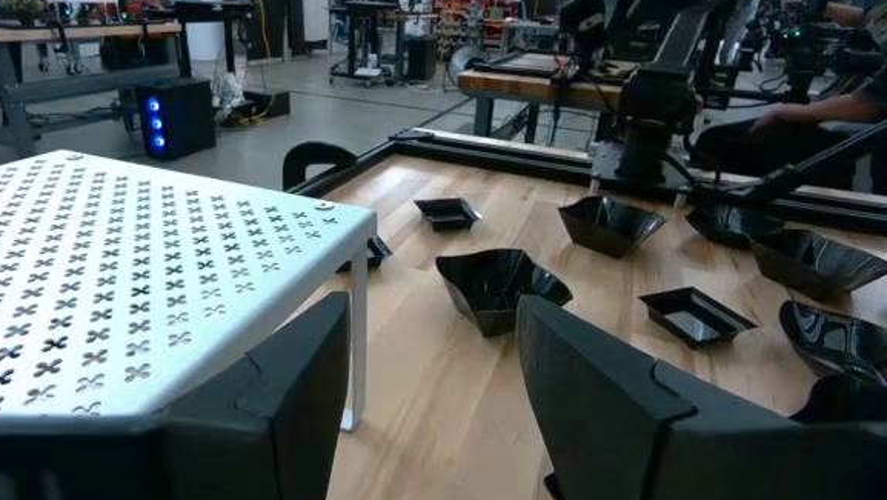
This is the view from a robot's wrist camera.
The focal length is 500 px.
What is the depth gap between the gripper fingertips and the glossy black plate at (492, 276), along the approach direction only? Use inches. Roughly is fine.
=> 12
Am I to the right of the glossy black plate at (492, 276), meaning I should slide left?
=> no
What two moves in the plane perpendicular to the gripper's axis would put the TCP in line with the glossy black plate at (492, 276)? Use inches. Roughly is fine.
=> 3 right and 5 down
